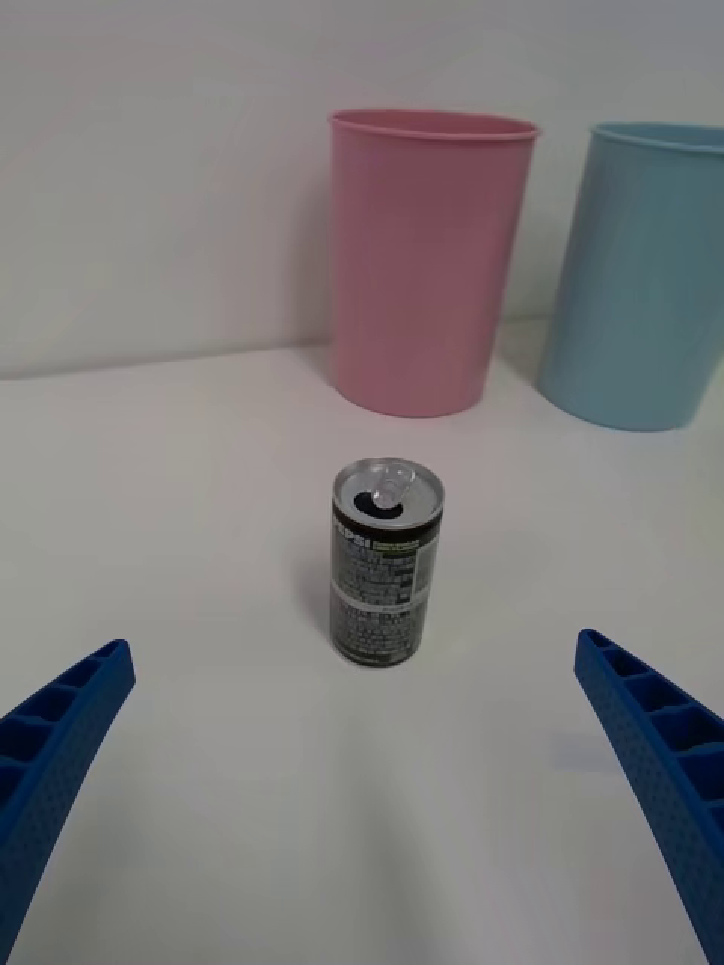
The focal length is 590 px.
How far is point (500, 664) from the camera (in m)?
0.320
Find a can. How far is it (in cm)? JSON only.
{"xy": [388, 567], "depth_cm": 27.0}
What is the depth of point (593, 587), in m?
0.367
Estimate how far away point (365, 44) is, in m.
0.497
